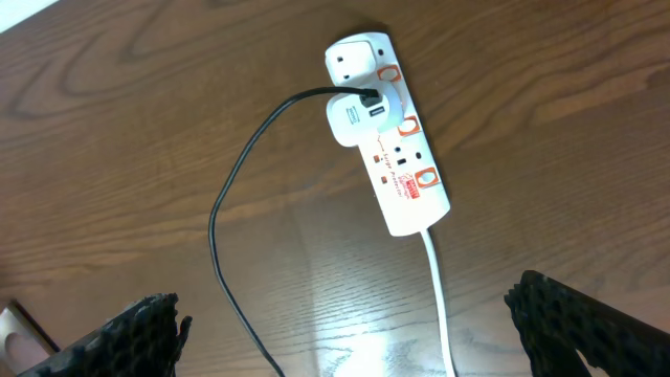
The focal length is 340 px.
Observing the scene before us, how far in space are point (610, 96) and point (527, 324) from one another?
1.143ft

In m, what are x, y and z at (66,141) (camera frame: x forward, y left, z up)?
(0.449, 0.355, 0.060)

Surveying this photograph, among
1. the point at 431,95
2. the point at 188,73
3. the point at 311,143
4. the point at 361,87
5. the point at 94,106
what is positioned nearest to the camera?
the point at 361,87

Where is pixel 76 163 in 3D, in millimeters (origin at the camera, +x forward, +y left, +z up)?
(448, 339, 31)

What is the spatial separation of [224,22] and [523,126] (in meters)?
0.35

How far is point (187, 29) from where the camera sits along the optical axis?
405mm

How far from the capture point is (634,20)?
32.0cm

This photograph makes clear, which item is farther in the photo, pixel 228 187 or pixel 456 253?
pixel 228 187

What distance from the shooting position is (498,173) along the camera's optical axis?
0.35 metres

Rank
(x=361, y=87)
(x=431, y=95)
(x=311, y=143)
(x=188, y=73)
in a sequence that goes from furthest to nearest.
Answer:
(x=188, y=73), (x=311, y=143), (x=431, y=95), (x=361, y=87)

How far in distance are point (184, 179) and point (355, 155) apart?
21.3 centimetres

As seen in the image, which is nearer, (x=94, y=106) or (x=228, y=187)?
(x=228, y=187)

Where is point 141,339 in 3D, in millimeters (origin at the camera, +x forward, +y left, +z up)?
(81, 46, -37)

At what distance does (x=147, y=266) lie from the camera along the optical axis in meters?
0.44

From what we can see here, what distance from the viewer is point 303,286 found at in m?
0.40

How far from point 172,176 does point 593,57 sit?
47.6 centimetres

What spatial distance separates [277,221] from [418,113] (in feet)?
0.65

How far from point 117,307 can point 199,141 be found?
0.25 metres

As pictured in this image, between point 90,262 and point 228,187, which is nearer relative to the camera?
point 228,187

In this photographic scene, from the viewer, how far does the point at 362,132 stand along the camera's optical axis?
31.6cm

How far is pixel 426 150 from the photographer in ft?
1.12

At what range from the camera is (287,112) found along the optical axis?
386 millimetres

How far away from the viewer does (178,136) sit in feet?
1.36
